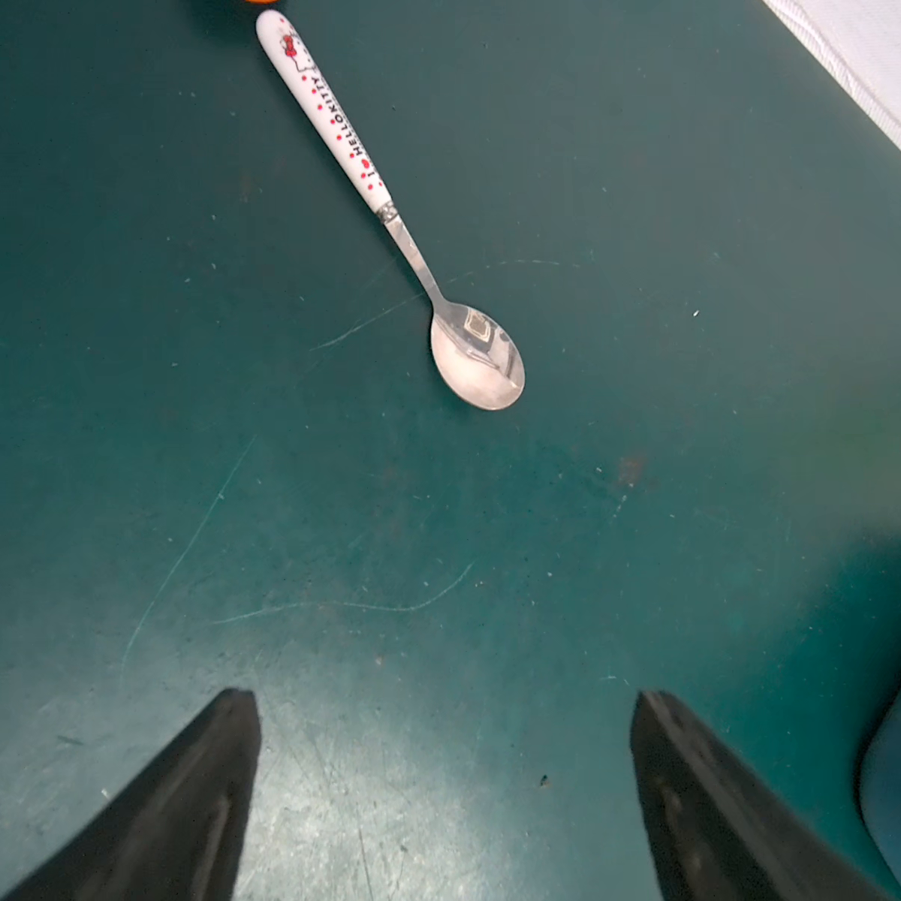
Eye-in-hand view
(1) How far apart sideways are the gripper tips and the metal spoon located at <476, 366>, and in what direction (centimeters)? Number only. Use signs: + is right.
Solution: 1.2
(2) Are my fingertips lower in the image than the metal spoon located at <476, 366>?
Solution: yes
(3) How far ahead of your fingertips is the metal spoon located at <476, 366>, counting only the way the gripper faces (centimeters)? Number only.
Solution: 14.5
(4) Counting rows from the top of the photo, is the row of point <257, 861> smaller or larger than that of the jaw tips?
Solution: larger
